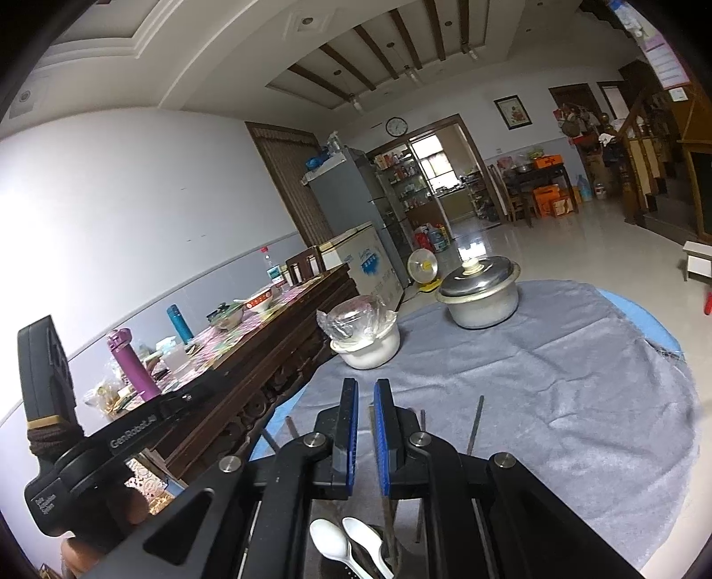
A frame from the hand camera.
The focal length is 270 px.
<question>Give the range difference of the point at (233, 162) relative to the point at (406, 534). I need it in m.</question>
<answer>1.79 m.</answer>
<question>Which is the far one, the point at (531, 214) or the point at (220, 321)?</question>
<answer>The point at (531, 214).</answer>
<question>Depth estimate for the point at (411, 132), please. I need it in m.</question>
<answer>3.81 m.</answer>
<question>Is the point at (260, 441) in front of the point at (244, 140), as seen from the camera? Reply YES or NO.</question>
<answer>YES.</answer>
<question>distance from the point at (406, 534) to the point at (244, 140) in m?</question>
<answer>3.10 m.</answer>
